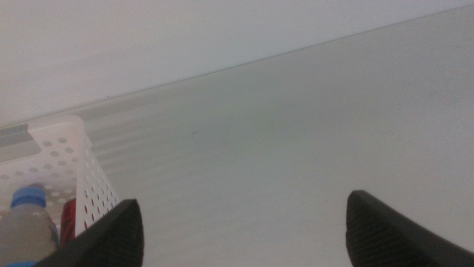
Input: Is the red can located at x=68, y=218 right of the gripper or left of it?
Output: I'm going with left.
Input: Is the dustbin located at x=93, y=185 right of the gripper or left of it?
Output: I'm going with left.
Input: Approach-axis distance from fingertips to the red can located at x=68, y=218, please. (in meters)
Output: About 0.199 meters along the axis.
Input: Is the dustbin located at x=93, y=185 still farther away than 0.09 meters along the line the tool tip is pointing? (yes/no)
Output: Yes
